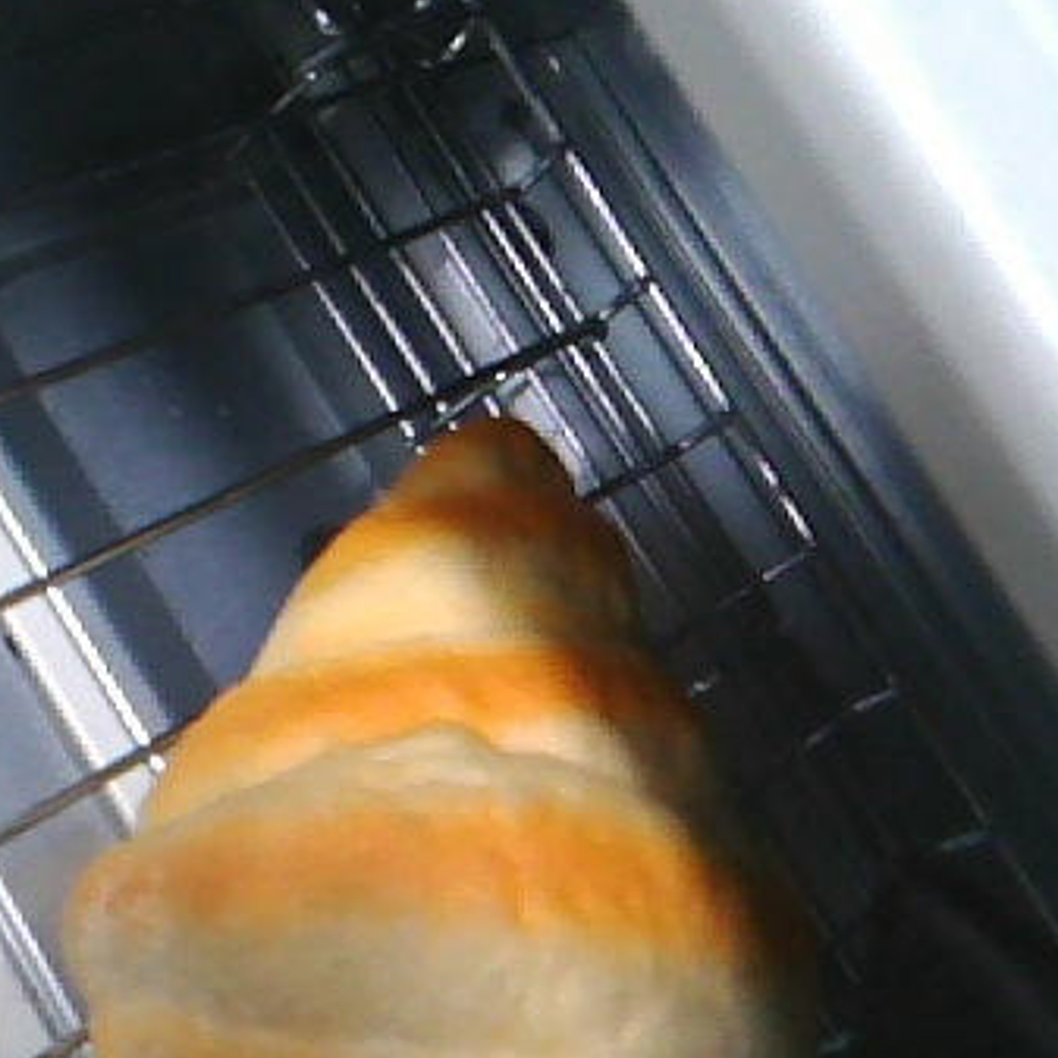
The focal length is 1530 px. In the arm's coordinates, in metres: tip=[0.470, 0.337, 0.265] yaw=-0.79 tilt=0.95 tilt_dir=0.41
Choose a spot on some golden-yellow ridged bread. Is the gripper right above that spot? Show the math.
Golden-yellow ridged bread: pixel (434, 965)
Where the gripper would land: (345, 1033)
Gap right in the picture ≈ 0.006 m
Gap up in the picture ≈ 0.005 m
Picture right, in the arm's axes = (cos(yaw), sin(yaw)) = (cos(-0.79), sin(-0.79)) = (0.704, -0.710)
Picture up, in the arm's axes = (-sin(yaw), cos(yaw)) = (0.710, 0.704)
Move = gap right × picture right + gap up × picture up = 0.006 × (0.704, -0.710) + 0.005 × (0.710, 0.704) = (0.008, -0.001) m
New position = tip + move = (0.470, 0.337) + (0.008, -0.001) = (0.478, 0.336) m
Distance to move = √(0.008² + (-0.001)²) = 0.008 m
Lined up (within 0.02 m)? 0.008 < 0.02, so yes
